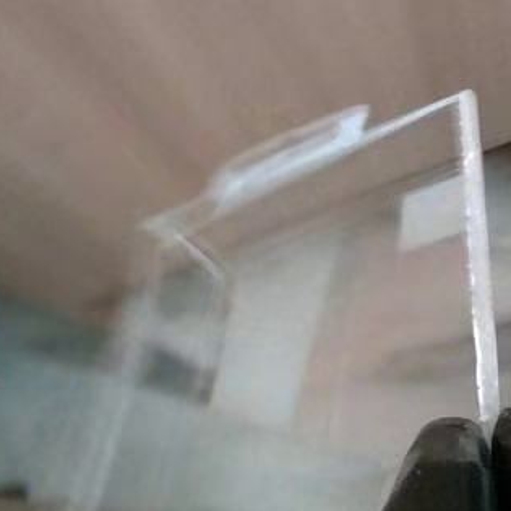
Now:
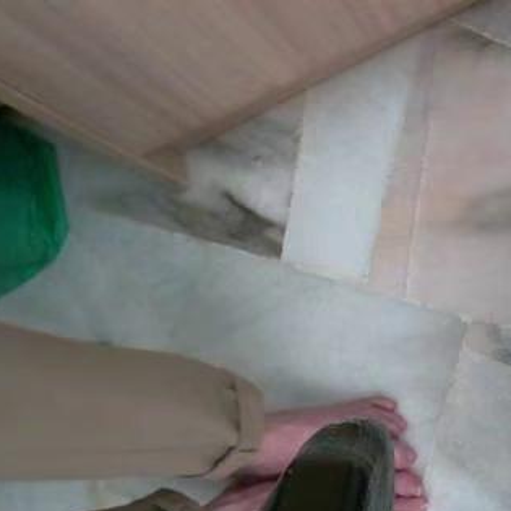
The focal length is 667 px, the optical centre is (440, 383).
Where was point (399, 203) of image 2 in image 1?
[324, 356]
